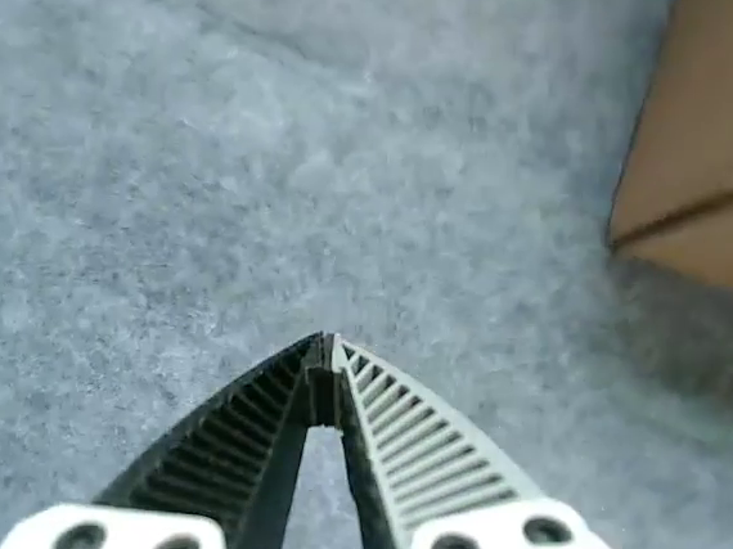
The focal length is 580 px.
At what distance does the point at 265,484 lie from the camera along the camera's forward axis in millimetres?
89

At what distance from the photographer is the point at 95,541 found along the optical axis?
7.2cm

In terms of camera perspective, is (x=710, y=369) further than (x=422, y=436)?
Yes

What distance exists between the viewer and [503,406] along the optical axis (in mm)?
166

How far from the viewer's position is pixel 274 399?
108 mm

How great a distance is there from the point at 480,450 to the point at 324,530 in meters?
0.084

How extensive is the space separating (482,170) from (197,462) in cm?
11.9

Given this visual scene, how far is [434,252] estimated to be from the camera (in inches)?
6.63

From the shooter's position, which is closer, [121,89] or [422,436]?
[422,436]

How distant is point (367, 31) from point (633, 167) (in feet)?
0.287

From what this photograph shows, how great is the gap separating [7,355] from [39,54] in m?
0.087

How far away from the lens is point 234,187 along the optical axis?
0.168 meters

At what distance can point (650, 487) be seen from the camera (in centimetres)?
16.7

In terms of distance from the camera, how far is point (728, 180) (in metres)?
0.121

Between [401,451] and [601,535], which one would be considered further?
[601,535]

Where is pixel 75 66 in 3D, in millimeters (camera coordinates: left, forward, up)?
(85, 168, 61)

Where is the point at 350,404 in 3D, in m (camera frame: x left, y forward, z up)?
(0.003, 0.106, -0.023)

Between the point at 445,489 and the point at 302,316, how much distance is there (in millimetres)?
86

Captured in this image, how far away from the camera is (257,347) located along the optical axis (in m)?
0.162

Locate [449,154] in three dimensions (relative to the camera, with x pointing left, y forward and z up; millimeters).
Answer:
(-24, 172, 35)

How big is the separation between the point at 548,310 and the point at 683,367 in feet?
0.136
